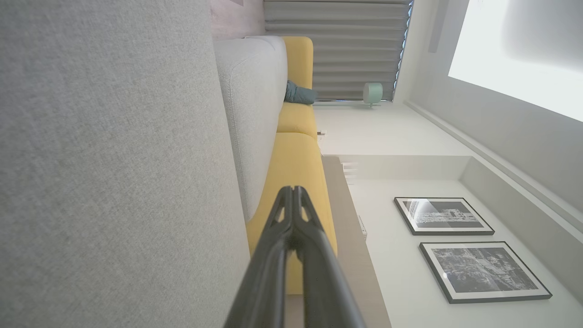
Estimate how far from the lens the spot at column 364, row 137 is.
A: 2.45 meters
B: 1.35 meters
A
Estimate how far from the lens the spot at column 364, row 158 is.
A: 3.72 meters
B: 2.12 meters
B
Estimate how far from the lens the spot at column 226, row 236 is.
A: 0.38 meters
B: 0.26 meters
A
Estimate how far from the lens the spot at column 387, row 21 is.
A: 0.76 meters
B: 3.14 meters
C: 1.54 meters
B
Estimate how far from the lens the spot at column 467, row 286 is.
A: 2.11 meters
B: 1.24 meters
B
Estimate how far from the lens the spot at column 277, row 139 is.
A: 1.15 meters
B: 1.62 meters
B
